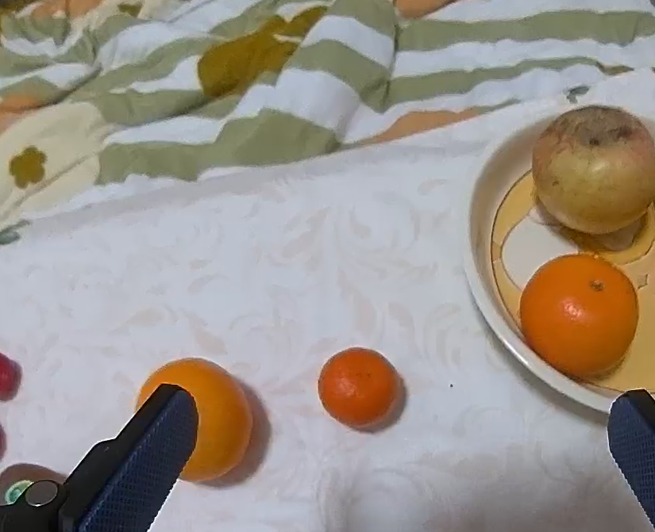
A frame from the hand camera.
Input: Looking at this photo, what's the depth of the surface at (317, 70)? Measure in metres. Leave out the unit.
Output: 0.548
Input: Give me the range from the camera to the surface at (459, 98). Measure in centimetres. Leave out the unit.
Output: 56.1
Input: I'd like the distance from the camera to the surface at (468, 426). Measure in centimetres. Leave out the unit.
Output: 22.1
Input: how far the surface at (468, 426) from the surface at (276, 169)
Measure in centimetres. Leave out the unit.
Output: 21.1
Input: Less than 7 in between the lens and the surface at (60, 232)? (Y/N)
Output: N
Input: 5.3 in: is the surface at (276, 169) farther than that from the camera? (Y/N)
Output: Y
